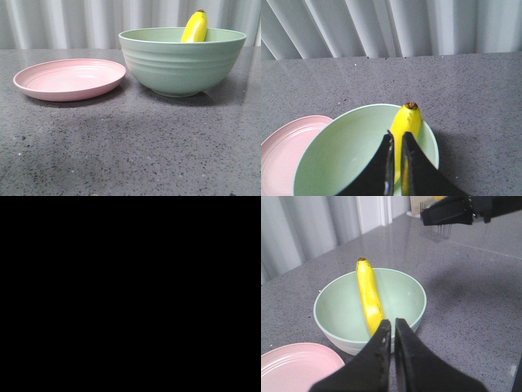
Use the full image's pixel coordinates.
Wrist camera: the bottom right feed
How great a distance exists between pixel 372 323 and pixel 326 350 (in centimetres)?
9.1

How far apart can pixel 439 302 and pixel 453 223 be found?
230 millimetres

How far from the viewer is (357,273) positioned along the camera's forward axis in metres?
0.41

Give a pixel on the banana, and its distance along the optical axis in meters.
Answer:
(369, 298), 0.390 meters

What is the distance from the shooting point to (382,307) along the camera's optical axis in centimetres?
43.9

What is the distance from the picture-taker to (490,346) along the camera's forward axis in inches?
15.22

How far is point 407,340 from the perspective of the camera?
90mm

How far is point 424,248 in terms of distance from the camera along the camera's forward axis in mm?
717

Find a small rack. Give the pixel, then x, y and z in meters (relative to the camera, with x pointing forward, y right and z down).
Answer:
(436, 232), at (0.825, 0.181, -0.218)

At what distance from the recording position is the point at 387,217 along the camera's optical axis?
2.906 ft

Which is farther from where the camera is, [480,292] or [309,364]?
[480,292]

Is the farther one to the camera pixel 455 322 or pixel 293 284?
pixel 293 284

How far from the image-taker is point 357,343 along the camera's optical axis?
0.28 metres

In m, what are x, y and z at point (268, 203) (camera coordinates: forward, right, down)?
(0.543, -0.331, -0.220)

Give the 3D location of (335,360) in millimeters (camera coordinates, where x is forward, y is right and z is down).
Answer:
(341, -96, 125)

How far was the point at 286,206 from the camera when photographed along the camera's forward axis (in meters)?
0.58

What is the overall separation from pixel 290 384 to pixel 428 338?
254 mm

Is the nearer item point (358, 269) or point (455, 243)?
point (358, 269)

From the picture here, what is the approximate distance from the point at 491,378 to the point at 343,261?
1.658 feet

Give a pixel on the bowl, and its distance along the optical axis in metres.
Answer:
[334,314], 0.389 metres
